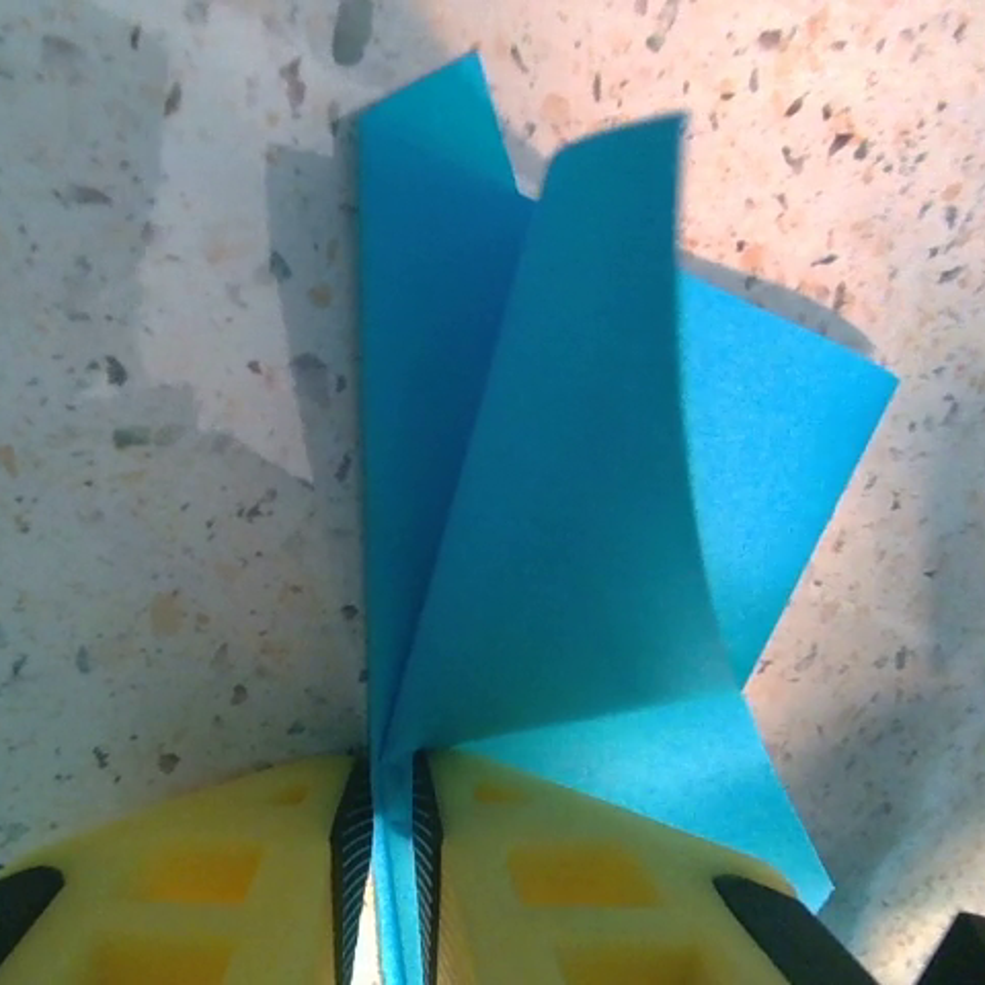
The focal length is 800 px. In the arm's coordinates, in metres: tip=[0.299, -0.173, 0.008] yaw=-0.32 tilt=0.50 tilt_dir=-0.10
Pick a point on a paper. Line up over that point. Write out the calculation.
Paper: pixel (610, 450)
Spot straight below the gripper: (386, 784)
Offset right in the picture: about 0.029 m
Offset up in the picture: about 0.036 m
Picture right, in the arm's axes = (cos(yaw), sin(yaw)) = (cos(-0.32), sin(-0.32)) = (0.949, -0.315)
Picture up, in the arm's axes = (-sin(yaw), cos(yaw)) = (0.315, 0.949)
Move = offset right * picture right + offset up * picture up = 0.029 * (0.949, -0.315) + 0.036 * (0.315, 0.949) = (0.039, 0.025) m
Target = tip + move = (0.299, -0.173) + (0.039, 0.025) = (0.338, -0.148) m
Distance to move = sqrt(0.039^2 + 0.025^2) = 0.046 m
Already lined up (within 0.02 m)? 0.046 >= 0.02, so no
